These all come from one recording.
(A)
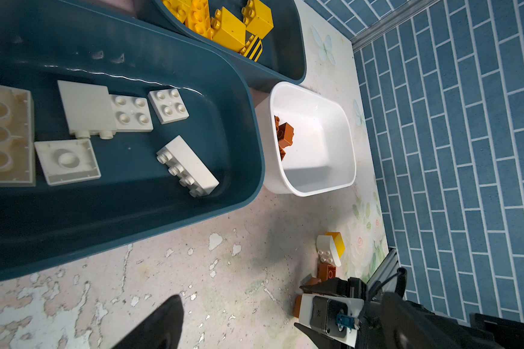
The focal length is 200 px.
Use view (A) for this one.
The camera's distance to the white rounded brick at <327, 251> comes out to 401 millimeters.
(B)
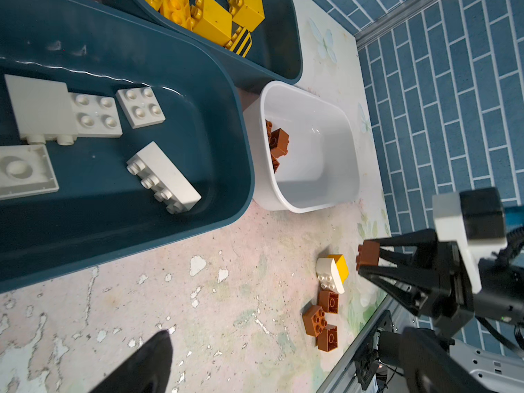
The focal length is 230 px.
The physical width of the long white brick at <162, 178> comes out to 33 millimeters.
